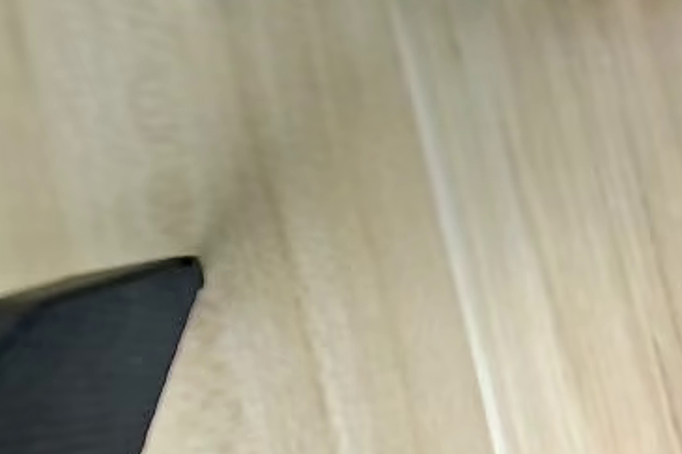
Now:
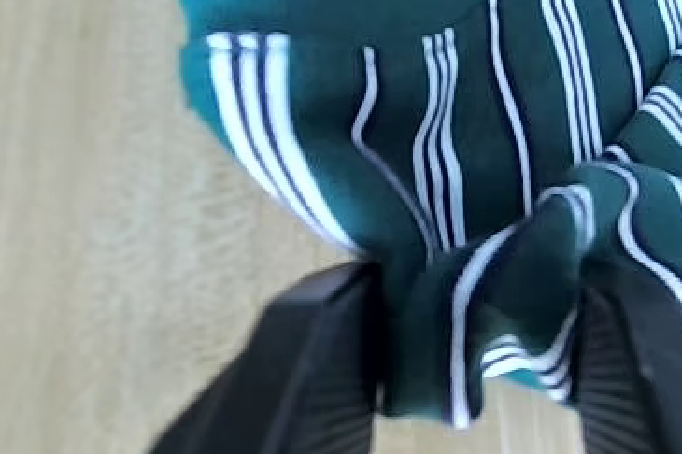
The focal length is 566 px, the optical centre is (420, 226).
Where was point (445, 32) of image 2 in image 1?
out of view
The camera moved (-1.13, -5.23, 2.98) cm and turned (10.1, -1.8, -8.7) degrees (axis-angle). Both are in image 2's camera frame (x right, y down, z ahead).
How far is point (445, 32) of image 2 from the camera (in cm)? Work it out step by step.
Same point in image 1: out of view, so can't triangulate
Depth ≈ 12.4 cm
